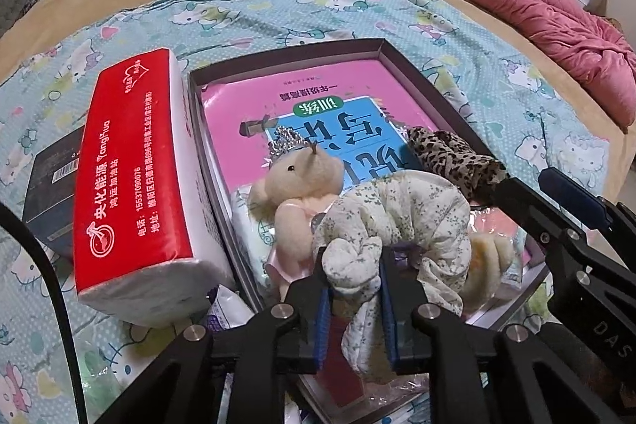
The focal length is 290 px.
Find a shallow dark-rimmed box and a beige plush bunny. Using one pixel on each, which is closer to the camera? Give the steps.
Shallow dark-rimmed box: at (341, 420), depth ≈ 12.2 cm
Beige plush bunny: at (302, 182), depth ≈ 15.2 cm
Depths: 12.2 < 15.2
Closer to the camera: shallow dark-rimmed box
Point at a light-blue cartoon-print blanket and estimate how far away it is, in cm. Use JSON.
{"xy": [490, 82], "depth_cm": 36.1}
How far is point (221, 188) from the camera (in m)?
0.20
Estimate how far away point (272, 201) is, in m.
0.16
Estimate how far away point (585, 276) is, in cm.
8.0
